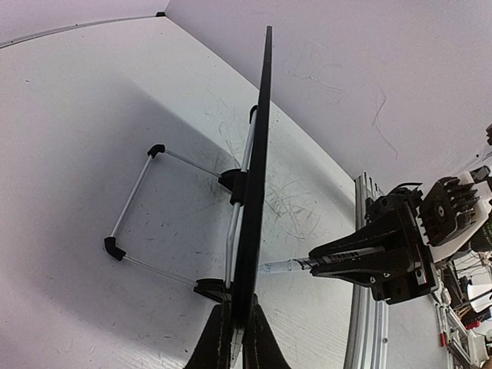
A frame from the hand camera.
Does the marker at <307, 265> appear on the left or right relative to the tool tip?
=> right
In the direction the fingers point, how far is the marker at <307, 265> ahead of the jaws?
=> 8.4 centimetres
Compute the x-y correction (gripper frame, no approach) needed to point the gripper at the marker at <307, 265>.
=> 5.3 centimetres right, 5.8 centimetres down
